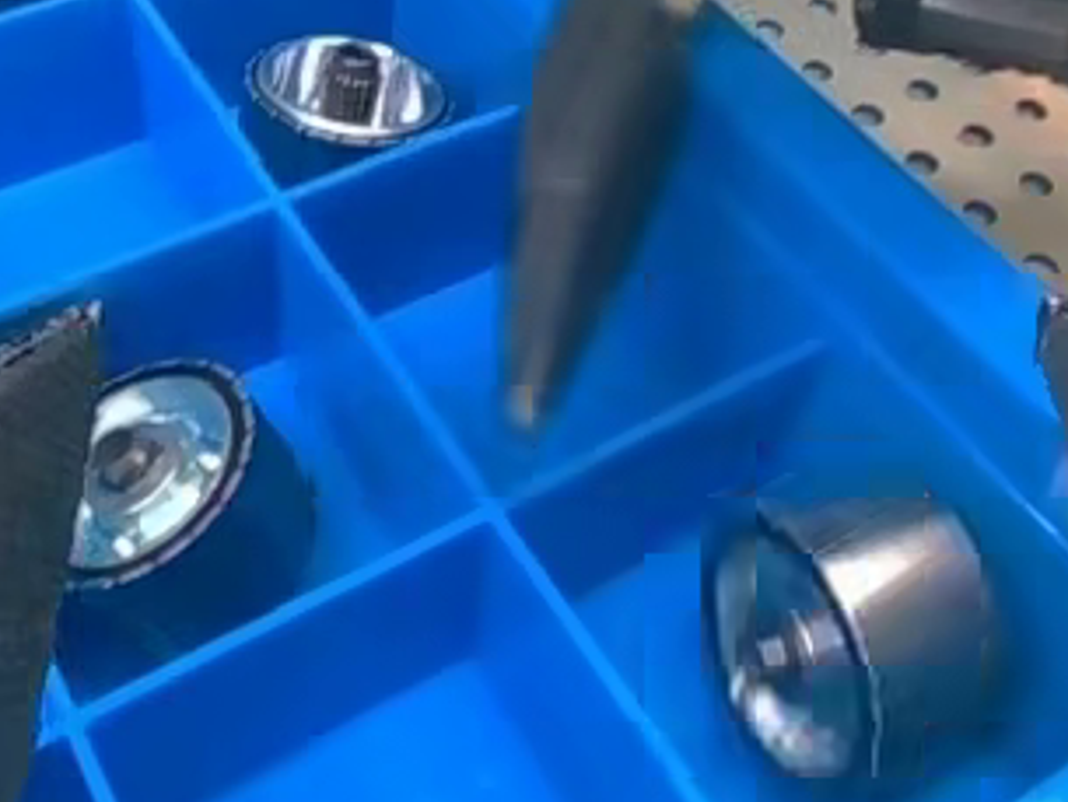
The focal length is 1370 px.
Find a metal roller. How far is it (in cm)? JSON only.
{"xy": [852, 611], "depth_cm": 15.0}
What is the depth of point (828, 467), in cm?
17.5
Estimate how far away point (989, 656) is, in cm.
15.3
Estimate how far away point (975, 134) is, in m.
0.278
